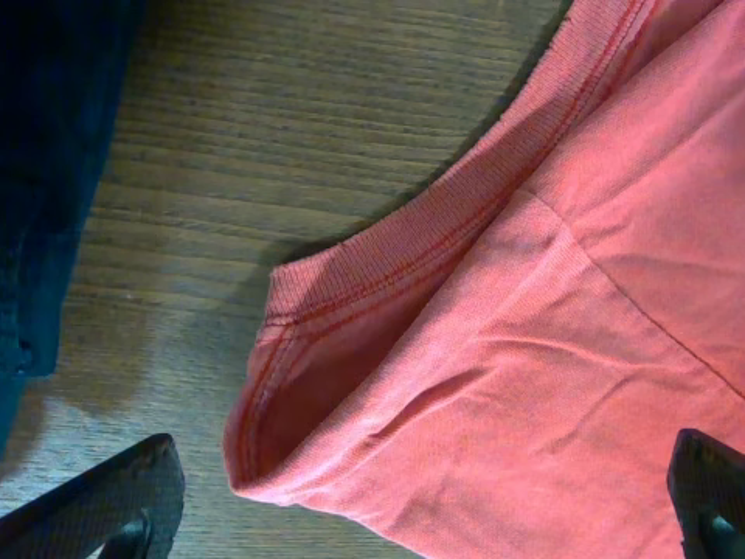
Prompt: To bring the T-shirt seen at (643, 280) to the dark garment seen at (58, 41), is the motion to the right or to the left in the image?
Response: left

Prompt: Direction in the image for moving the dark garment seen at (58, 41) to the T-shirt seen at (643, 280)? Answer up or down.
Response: down

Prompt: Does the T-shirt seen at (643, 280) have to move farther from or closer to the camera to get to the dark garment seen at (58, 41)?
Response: closer

